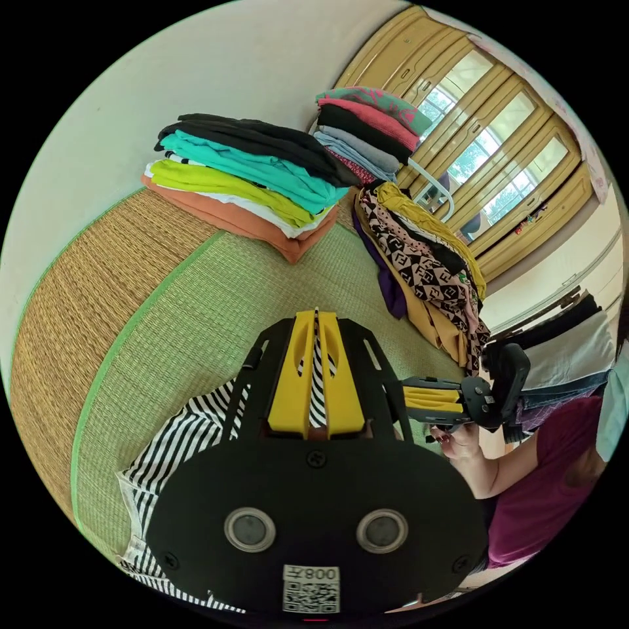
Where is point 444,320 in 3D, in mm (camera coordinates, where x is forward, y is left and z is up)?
(424, -348, -1)

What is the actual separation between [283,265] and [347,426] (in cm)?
30.9

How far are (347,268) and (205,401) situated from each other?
368 mm

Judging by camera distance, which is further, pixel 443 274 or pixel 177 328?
pixel 443 274

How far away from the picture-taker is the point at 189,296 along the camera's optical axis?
234 mm

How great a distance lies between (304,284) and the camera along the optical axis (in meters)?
0.33

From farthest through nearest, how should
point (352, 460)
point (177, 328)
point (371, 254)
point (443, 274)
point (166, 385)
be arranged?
point (371, 254) > point (443, 274) > point (177, 328) > point (166, 385) > point (352, 460)

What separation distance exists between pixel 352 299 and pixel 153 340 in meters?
0.35

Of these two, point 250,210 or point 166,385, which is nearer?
point 166,385

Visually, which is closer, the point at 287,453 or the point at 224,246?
the point at 287,453

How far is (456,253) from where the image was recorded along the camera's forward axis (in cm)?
43.4

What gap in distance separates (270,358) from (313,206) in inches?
8.80

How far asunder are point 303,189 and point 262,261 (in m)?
0.15

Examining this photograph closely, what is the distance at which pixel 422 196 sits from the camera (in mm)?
912

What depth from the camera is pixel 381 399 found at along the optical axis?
70 millimetres

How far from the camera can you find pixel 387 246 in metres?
0.41

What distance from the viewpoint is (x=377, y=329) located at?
1.201 ft

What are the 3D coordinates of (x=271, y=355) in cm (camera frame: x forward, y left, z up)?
(8.9, 2.2, -1.7)

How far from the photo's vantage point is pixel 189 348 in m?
0.21

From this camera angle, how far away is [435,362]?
0.41 m

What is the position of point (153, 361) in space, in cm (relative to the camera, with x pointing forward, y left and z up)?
(18.0, 21.1, -5.4)

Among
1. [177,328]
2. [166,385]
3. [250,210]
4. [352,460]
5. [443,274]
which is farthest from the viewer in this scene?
[443,274]

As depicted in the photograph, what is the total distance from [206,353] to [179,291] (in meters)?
0.10
